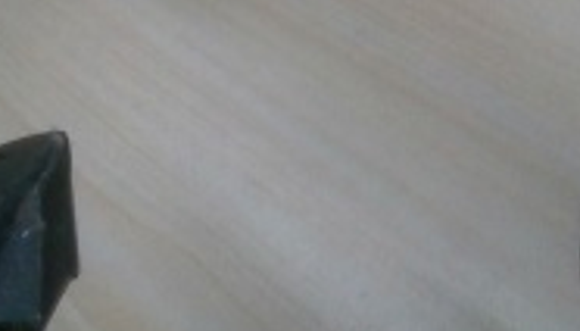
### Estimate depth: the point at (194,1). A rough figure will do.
172 millimetres

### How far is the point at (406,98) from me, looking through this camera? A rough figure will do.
154 millimetres

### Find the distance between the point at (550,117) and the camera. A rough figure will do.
150 millimetres

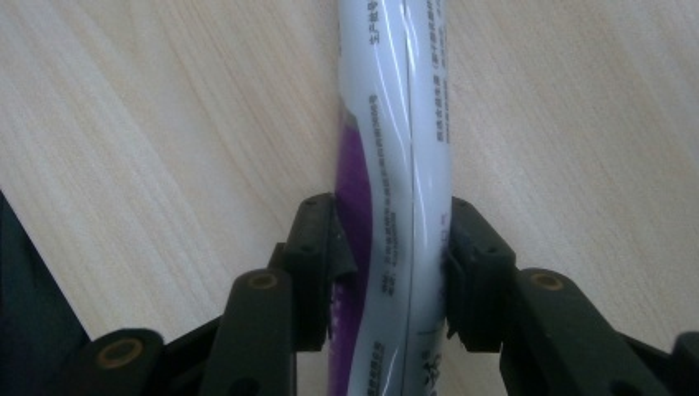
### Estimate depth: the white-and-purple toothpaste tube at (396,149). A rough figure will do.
78 millimetres

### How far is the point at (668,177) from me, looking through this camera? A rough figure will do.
110 millimetres

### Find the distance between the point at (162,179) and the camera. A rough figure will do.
117 millimetres

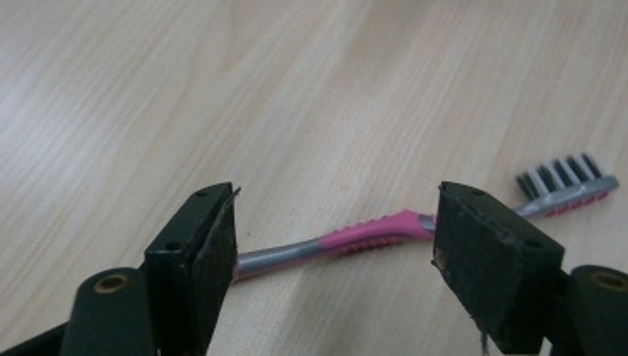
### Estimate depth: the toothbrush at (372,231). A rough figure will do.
136 millimetres

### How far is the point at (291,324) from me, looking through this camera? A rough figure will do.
136 millimetres

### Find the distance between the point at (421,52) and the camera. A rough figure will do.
176 millimetres

